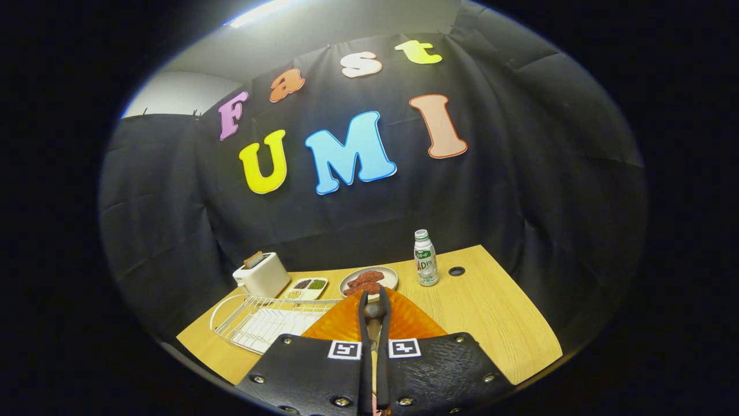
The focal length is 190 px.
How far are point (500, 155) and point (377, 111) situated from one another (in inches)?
20.51

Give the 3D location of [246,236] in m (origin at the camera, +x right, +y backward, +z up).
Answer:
(-0.669, -0.812, -0.121)

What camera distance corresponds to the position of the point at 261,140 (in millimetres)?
713

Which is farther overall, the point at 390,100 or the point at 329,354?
the point at 390,100

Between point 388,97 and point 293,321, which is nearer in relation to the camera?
point 293,321

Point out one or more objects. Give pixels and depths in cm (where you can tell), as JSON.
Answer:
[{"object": "green cap", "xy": [421, 233], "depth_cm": 48.6}, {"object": "white toaster", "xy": [262, 274], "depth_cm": 56.4}, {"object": "light wooden table", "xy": [496, 323], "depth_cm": 27.8}, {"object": "white wire dish rack", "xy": [260, 323]}]

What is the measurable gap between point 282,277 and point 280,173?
50.4cm

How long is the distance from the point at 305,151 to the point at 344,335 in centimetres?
77.8

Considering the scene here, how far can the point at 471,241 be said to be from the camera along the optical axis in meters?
0.688

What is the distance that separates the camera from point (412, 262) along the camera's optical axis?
695mm

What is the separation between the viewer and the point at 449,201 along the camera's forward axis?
0.662 m

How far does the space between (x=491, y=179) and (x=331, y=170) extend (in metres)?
0.628

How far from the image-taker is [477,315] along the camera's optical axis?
1.096 feet

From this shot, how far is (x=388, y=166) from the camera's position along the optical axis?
0.661 m

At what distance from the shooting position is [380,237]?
28.61 inches

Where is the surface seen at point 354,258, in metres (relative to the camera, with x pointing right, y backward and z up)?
(-0.088, -0.764, -0.204)

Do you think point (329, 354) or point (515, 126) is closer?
point (329, 354)

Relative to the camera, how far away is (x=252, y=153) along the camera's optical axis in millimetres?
726
